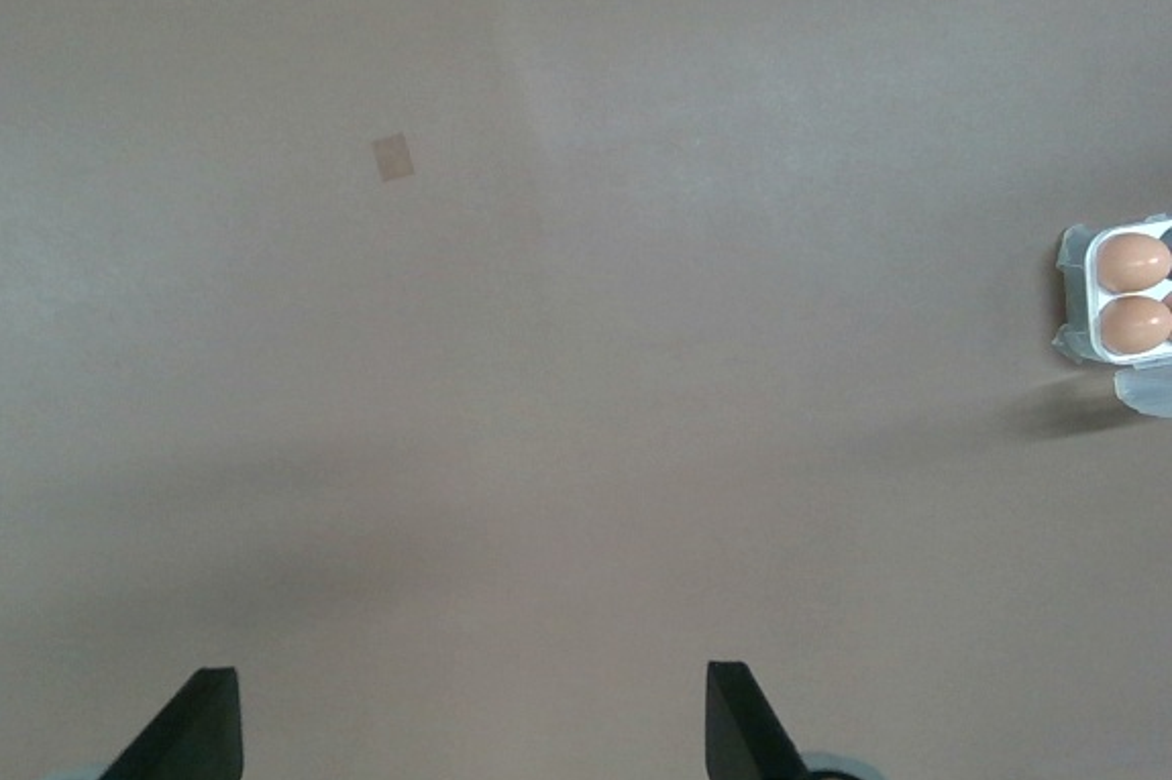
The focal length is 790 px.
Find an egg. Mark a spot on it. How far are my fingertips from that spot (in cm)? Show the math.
Where the fingertips would meet: at (476, 679), depth ~ 16.4 cm
Egg: at (1134, 261), depth ~ 54.0 cm
Forward = object depth - fingertip depth = 54.0 - 16.4 = 37.6 cm
Right of the fingertips ~ 43.0 cm
Down from the fingertips ~ -14.5 cm
Distance = sqrt(forward**2 + right**2 + down**2) = sqrt(37.6**2 + 43.0**2 + (-14.5)**2) = 58.9 cm
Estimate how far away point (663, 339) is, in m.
0.581
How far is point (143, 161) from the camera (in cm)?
55.2
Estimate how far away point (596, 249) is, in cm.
57.1
